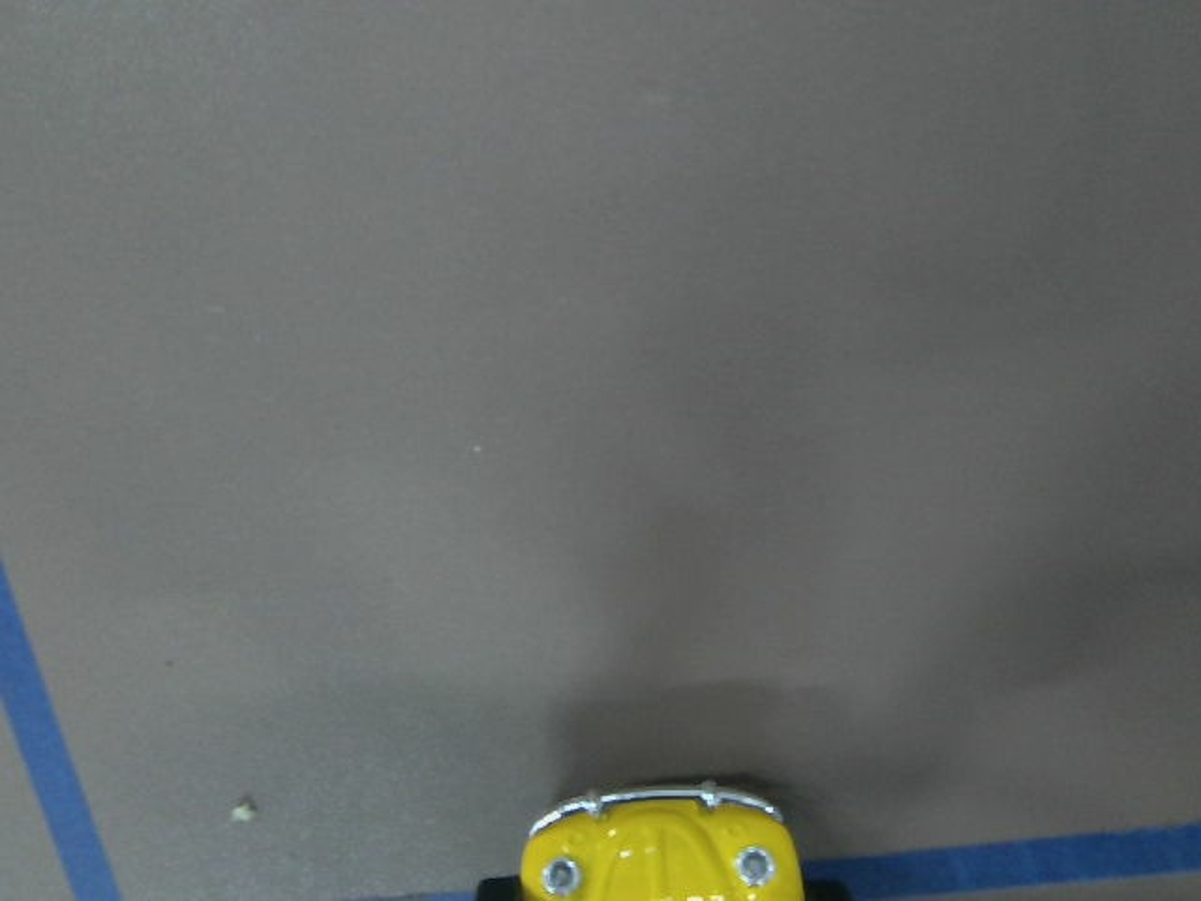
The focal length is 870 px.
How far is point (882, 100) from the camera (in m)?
0.132
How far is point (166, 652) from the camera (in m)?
0.164
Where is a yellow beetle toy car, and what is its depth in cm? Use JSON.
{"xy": [663, 860], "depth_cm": 13.8}
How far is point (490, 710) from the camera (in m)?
0.162
